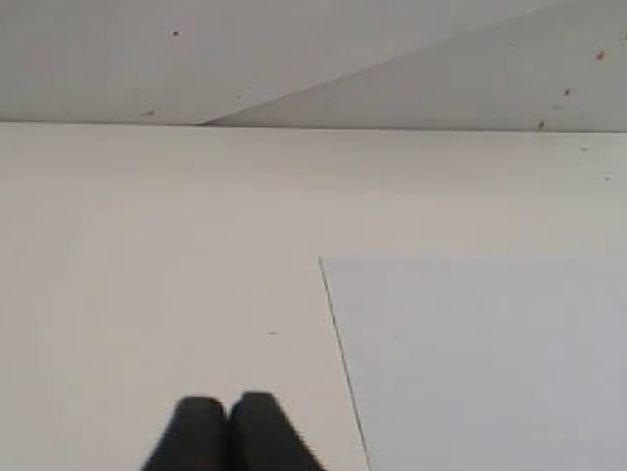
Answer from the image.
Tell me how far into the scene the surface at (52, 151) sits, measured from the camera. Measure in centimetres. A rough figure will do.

Roughly 65 centimetres from the viewpoint.

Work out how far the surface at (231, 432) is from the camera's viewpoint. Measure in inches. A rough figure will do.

Roughly 4 inches from the viewpoint.

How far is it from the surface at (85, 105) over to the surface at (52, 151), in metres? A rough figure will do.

Roughly 0.07 metres.

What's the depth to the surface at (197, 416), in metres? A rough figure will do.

Depth: 0.11 metres.

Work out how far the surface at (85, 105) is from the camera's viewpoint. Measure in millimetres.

It's 704 millimetres away.

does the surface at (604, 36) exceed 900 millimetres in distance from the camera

No.

